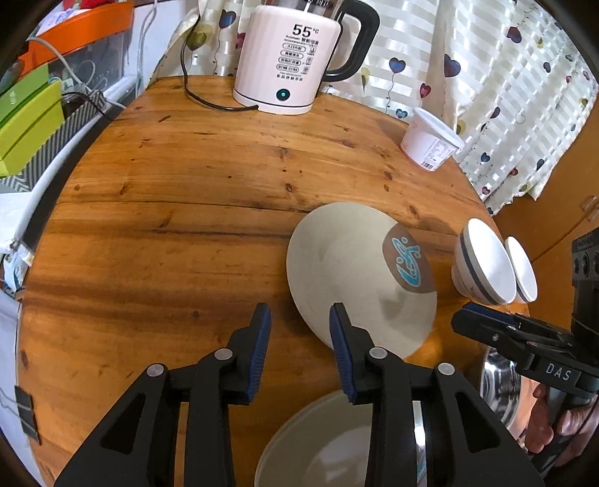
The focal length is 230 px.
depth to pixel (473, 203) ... 15.2 inches
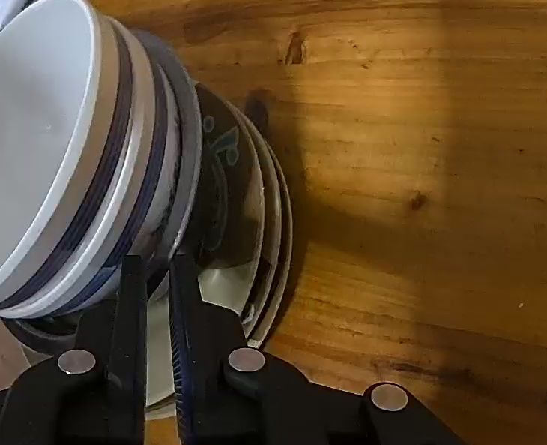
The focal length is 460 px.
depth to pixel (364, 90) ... 7.2 inches
